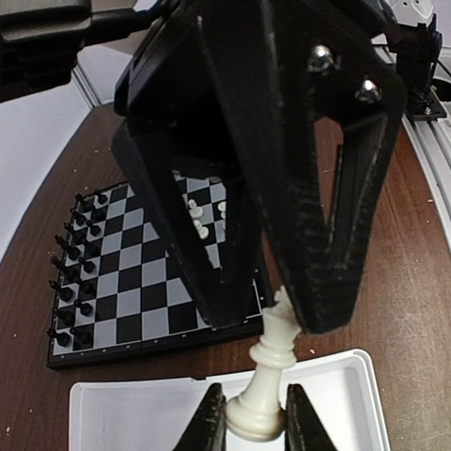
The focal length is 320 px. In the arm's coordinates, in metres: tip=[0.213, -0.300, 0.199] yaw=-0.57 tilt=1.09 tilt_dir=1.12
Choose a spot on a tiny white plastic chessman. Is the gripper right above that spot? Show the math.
Tiny white plastic chessman: pixel (256, 413)
Where the gripper would land: (256, 398)
Offset right in the picture ~ 0.003 m
Offset up in the picture ~ -0.006 m
Picture right, in the arm's axes = (cos(yaw), sin(yaw)) = (cos(-0.57), sin(-0.57)) = (0.842, -0.540)
Picture up, in the arm's axes = (-sin(yaw), cos(yaw)) = (0.540, 0.842)
Move = offset right * picture right + offset up * picture up = 0.003 * (0.842, -0.540) + (-0.006) * (0.540, 0.842) = (-0.001, -0.007) m
New position = tip + move = (0.213, -0.300) + (-0.001, -0.007) = (0.212, -0.307) m
Length of the move = sqrt((-0.001)**2 + (-0.007)**2) = 0.007 m
Lined up (within 0.02 m)? 0.007 < 0.02, so yes
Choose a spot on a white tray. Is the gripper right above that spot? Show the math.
White tray: pixel (114, 415)
Where the gripper would land: (256, 398)
Offset right in the picture ~ -0.193 m
Offset up in the picture ~ 0.000 m
Picture right, in the arm's axes = (cos(yaw), sin(yaw)) = (cos(-0.57), sin(-0.57)) = (0.842, -0.540)
Picture up, in the arm's axes = (-sin(yaw), cos(yaw)) = (0.540, 0.842)
Move = offset right * picture right + offset up * picture up = -0.193 * (0.842, -0.540) + 0.000 * (0.540, 0.842) = (-0.163, 0.104) m
New position = tip + move = (0.213, -0.300) + (-0.163, 0.104) = (0.050, -0.196) m
Length of the move = sqrt((-0.163)**2 + 0.104**2) = 0.193 m
Lined up (within 0.02 m)? 0.193 >= 0.02, so no
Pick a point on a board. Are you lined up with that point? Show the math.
Board: pixel (145, 314)
Where the gripper would land: (256, 398)
Offset right in the picture ~ -0.162 m
Offset up in the picture ~ 0.111 m
Picture right, in the arm's axes = (cos(yaw), sin(yaw)) = (cos(-0.57), sin(-0.57)) = (0.842, -0.540)
Picture up, in the arm's axes = (-sin(yaw), cos(yaw)) = (0.540, 0.842)
Move = offset right * picture right + offset up * picture up = -0.162 * (0.842, -0.540) + 0.111 * (0.540, 0.842) = (-0.076, 0.181) m
New position = tip + move = (0.213, -0.300) + (-0.076, 0.181) = (0.137, -0.119) m
Length of the move = sqrt((-0.076)**2 + 0.181**2) = 0.196 m
Lined up (within 0.02 m)? 0.196 >= 0.02, so no
